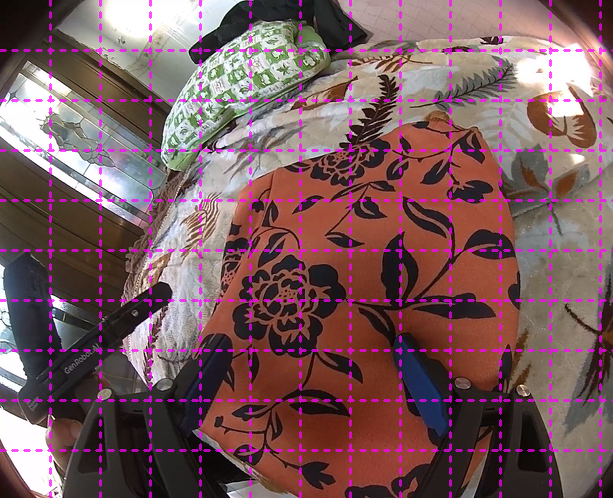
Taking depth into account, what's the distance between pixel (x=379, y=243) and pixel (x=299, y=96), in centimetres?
43.9 cm

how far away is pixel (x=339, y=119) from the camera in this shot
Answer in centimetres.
29.5 cm

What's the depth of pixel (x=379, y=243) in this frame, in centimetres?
13.2 cm

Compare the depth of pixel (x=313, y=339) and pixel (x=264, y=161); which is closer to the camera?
Pixel (x=313, y=339)

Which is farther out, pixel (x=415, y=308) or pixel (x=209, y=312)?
Pixel (x=209, y=312)

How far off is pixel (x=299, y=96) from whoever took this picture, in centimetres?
39.4 cm

